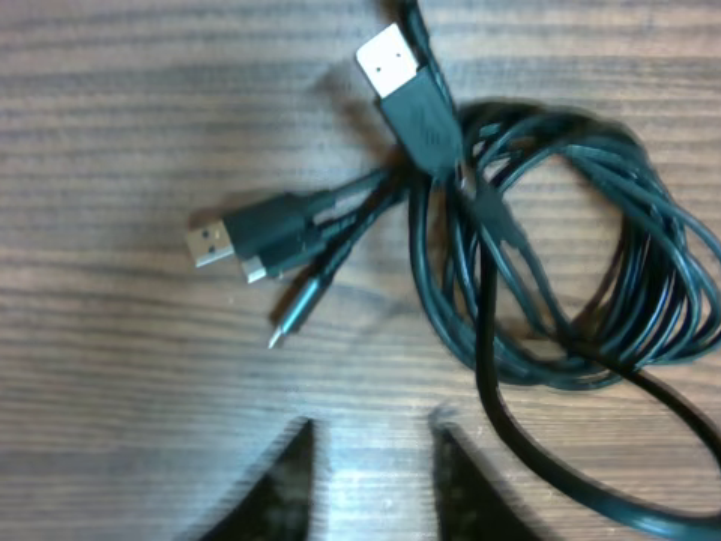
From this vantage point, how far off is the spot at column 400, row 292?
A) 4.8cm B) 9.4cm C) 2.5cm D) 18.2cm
D)
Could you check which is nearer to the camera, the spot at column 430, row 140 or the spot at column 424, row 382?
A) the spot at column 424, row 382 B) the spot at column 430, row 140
B)
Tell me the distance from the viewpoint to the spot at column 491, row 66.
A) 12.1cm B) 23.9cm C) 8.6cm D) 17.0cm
D)
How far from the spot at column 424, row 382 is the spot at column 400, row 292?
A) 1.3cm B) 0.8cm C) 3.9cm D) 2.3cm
C)
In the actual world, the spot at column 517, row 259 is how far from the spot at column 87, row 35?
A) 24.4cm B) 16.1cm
B)
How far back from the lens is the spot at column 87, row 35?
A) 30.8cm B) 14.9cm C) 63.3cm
B)
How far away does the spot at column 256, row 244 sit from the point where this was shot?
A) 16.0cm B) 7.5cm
A)
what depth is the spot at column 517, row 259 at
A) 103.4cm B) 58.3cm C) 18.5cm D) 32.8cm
C)
